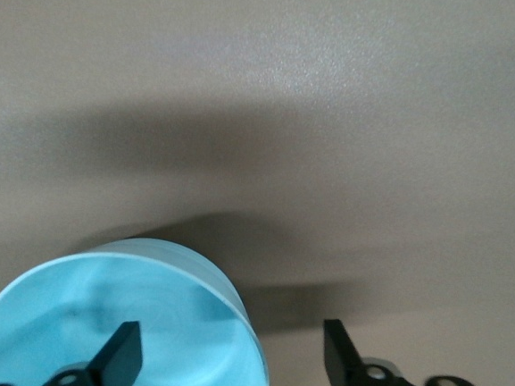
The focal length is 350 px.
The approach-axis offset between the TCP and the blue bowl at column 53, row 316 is 1.1 centimetres.
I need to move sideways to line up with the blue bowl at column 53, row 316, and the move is 9.1 centimetres left.
